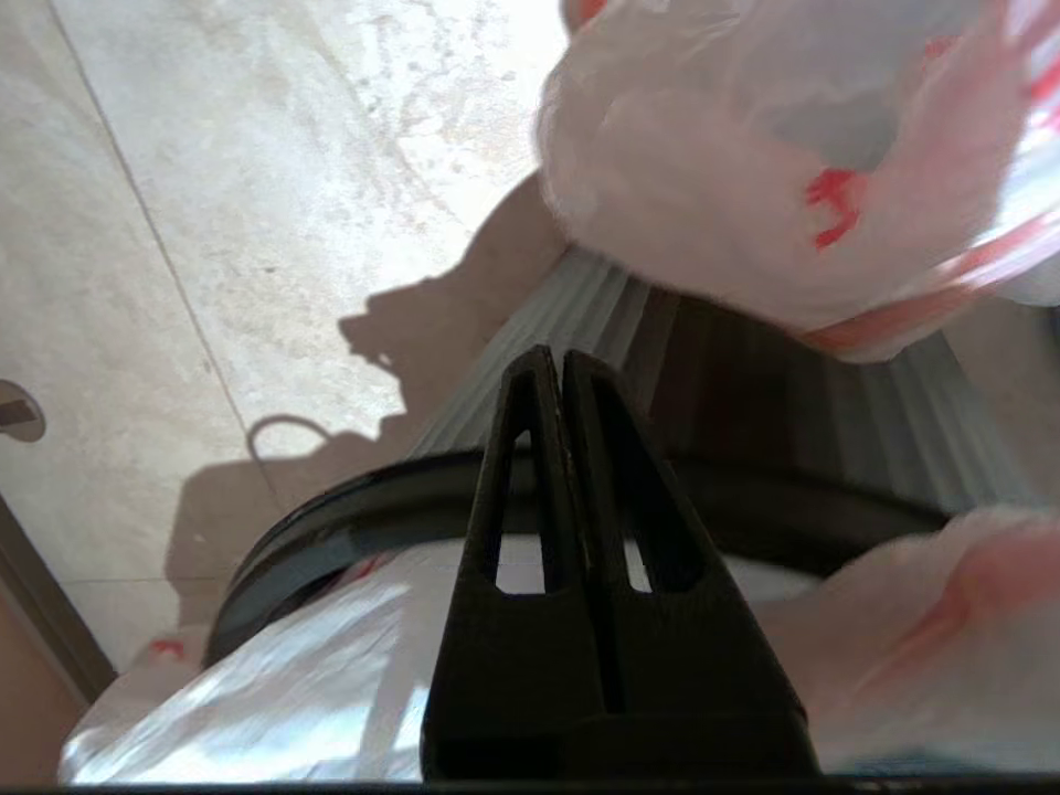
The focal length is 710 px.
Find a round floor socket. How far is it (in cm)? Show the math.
Pixel: (18, 417)
Endpoints: (3, 380), (25, 441)
Apparent size = √((25 - 3)² + (441 - 380)²) = 65 px
Physical size ≈ 5.5 cm
Depth = focal length × physical size / apparent size = 710 × 5.5 / 65 = 60.1 cm
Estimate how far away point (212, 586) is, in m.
0.634
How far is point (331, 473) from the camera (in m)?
0.526
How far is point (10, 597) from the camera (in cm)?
66.1
